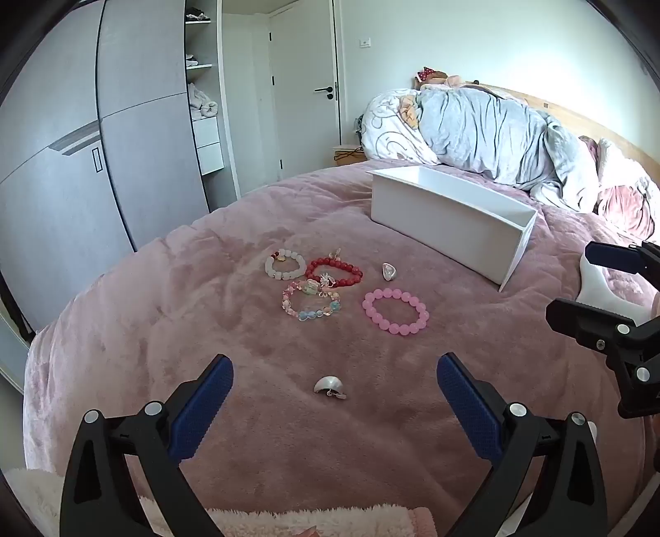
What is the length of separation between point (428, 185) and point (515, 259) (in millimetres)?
289

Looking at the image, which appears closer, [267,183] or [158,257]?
[158,257]

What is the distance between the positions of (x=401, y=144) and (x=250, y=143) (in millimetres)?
1835

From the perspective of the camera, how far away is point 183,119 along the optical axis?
111.6cm

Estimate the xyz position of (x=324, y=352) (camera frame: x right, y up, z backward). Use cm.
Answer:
(-0.8, -6.5, -24.2)

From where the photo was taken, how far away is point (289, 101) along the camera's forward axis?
1920 millimetres

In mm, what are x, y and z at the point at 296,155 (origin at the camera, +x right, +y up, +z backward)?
(-360, 1288, -2283)

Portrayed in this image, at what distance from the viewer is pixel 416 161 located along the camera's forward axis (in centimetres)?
97.1

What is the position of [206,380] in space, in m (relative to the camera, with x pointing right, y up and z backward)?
(-0.047, -0.036, -0.082)

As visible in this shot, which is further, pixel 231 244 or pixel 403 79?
pixel 403 79

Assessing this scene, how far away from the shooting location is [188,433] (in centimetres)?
6.2

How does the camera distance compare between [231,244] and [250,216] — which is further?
[250,216]

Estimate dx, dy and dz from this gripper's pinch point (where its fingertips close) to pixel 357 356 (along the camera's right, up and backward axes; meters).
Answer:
(0.025, -0.035, -0.109)

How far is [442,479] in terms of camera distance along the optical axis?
0.441ft

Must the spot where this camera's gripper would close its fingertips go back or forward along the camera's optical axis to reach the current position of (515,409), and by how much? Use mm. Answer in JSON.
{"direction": "back", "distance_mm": 70}

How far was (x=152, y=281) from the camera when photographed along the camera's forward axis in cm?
31.8

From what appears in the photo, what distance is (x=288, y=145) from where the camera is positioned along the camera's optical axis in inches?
89.08

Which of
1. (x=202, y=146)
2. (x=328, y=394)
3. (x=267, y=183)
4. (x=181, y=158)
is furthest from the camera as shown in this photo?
(x=267, y=183)

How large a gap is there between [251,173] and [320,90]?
109.7 cm

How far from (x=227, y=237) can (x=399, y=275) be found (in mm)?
297

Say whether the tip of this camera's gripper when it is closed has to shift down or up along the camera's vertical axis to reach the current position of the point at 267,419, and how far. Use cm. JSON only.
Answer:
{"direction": "down", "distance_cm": 7.3}

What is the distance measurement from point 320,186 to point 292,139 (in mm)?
2047

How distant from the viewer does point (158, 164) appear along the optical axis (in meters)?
1.12

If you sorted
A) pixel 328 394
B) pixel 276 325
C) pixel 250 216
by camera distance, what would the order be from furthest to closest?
pixel 250 216 > pixel 276 325 > pixel 328 394

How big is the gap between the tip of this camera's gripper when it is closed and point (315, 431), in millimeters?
90

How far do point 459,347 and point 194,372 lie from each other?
26.6 cm

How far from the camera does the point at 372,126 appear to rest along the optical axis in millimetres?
951
